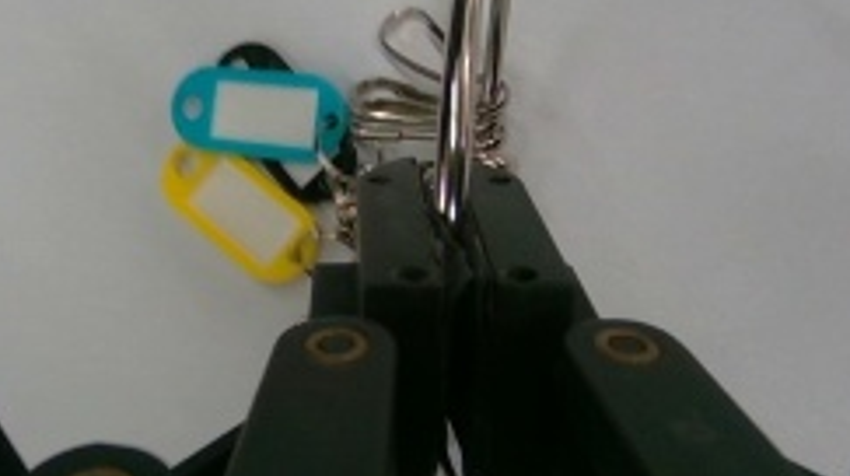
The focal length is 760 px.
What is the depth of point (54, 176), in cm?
21.5
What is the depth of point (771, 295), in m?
0.167
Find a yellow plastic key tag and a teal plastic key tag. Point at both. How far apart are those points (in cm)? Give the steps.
Yellow plastic key tag: at (225, 194), depth ≈ 19.7 cm
Teal plastic key tag: at (250, 113), depth ≈ 19.2 cm
Difference in the image plane ≈ 2.2 cm
Depth difference = 19.7 − 19.2 = 0.5 cm
Distance = √(difference in the image plane² + depth difference²) = √(2.2² + 0.5²) = 2.3 cm
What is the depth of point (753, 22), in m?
0.167
